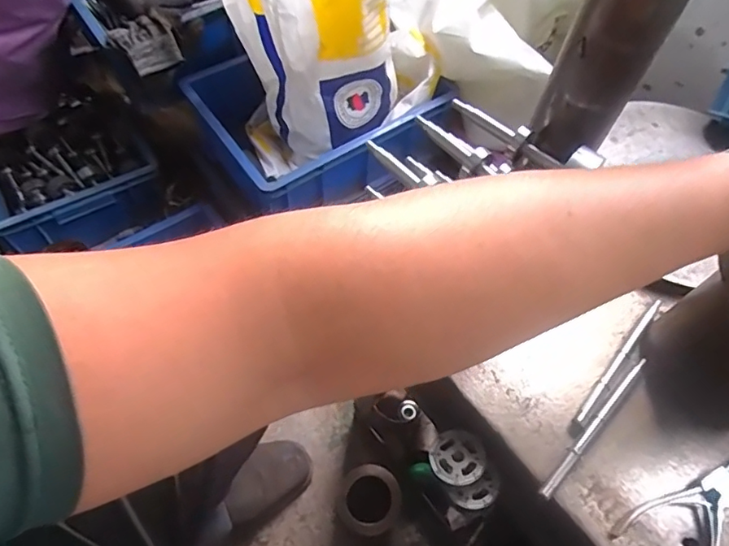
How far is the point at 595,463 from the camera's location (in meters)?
0.45

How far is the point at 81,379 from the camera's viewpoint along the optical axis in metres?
0.18

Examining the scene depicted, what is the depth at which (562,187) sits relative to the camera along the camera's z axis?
24.5 cm

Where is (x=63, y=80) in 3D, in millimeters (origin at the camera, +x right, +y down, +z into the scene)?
(-508, -327, 897)

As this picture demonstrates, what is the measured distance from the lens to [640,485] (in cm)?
44.0

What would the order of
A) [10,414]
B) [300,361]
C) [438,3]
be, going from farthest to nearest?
1. [438,3]
2. [300,361]
3. [10,414]

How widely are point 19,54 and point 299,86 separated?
41.6 centimetres

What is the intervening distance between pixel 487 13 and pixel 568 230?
0.71m

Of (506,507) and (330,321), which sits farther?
(506,507)

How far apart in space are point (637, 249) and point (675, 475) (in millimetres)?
308

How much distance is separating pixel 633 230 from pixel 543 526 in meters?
0.68

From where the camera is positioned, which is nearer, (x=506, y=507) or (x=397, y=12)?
(x=506, y=507)

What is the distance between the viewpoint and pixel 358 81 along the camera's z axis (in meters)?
0.84

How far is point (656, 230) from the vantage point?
0.24 meters

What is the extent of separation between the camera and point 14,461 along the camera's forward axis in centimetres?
17.1

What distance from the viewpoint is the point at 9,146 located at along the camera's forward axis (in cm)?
101.9

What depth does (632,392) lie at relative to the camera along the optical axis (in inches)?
18.74

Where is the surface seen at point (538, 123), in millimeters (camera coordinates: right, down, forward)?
(150, -129, 450)

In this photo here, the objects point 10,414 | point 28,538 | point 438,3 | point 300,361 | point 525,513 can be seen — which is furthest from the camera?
point 438,3

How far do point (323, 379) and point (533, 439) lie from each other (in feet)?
1.00

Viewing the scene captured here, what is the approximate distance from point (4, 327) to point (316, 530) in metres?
0.74

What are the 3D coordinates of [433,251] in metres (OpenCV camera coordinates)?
(0.027, -0.009, 0.208)

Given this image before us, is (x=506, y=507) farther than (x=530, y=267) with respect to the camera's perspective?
Yes
